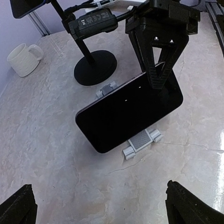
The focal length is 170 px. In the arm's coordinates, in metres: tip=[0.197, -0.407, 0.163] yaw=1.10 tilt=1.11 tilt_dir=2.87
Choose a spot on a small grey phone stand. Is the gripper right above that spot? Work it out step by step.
Small grey phone stand: at (142, 141)
Where the gripper would land: (140, 203)
Gap right in the picture ≈ 0.015 m
Gap up in the picture ≈ 0.093 m
Picture right, in the arm's axes = (cos(yaw), sin(yaw)) = (cos(1.10), sin(1.10)) = (0.454, 0.891)
Picture up, in the arm's axes = (-sin(yaw), cos(yaw)) = (-0.891, 0.454)
Move = gap right * picture right + gap up * picture up = 0.015 * (0.454, 0.891) + 0.093 * (-0.891, 0.454) = (-0.076, 0.056) m
Target = tip + move = (0.197, -0.407) + (-0.076, 0.056) = (0.121, -0.351) m
Length of the move = sqrt((-0.076)^2 + 0.056^2) = 0.094 m
Lined up (within 0.02 m)? 0.094 >= 0.02, so no
